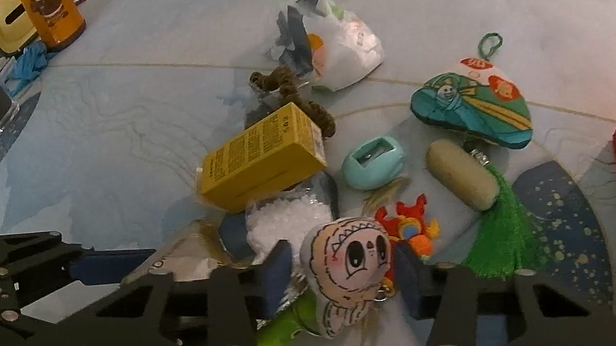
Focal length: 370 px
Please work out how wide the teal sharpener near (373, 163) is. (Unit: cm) In reality, the teal sharpener near (373, 163) is 4.0 centimetres wide.
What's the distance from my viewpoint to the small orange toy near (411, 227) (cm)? The camera sees the small orange toy near (411, 227) at a depth of 19.1 centimetres.
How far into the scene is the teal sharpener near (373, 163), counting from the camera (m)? From the viewpoint of this photo, the teal sharpener near (373, 163) is 0.214 metres away.
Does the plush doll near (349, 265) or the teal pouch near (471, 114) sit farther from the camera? Comparing the plush doll near (349, 265) with the teal pouch near (471, 114), the object at greater depth is the teal pouch.
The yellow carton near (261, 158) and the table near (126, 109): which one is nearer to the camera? In the depth comparison of the yellow carton near (261, 158) and the table near (126, 109), the closer one is the yellow carton.
